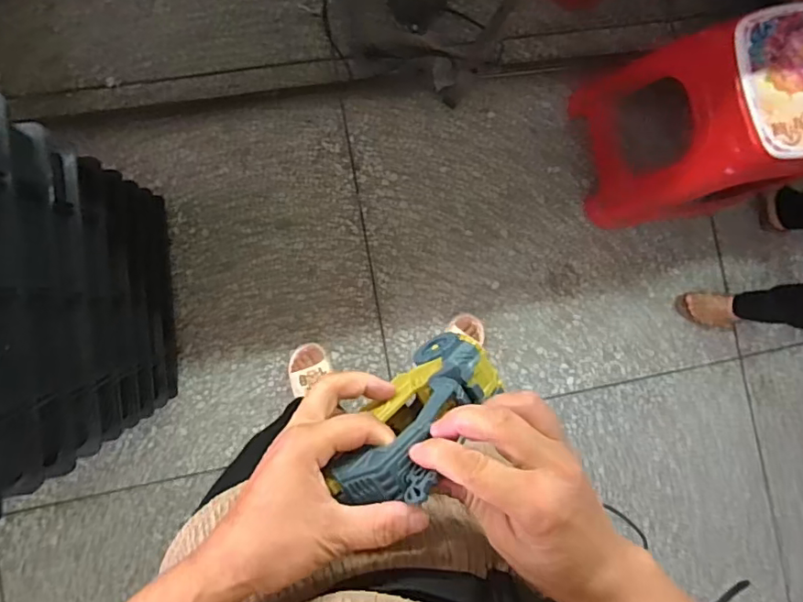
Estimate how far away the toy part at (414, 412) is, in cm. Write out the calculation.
Opposite edges: (475, 341), (347, 505)
Actual size ≈ 14.2 cm
Size in the image = √((475 - 347)² + (505 - 341)²) = 208 px
Focal length ≈ 530 px
Distance = focal length × actual size / size in the image = 530 × 14.2 / 208 = 36.2 cm
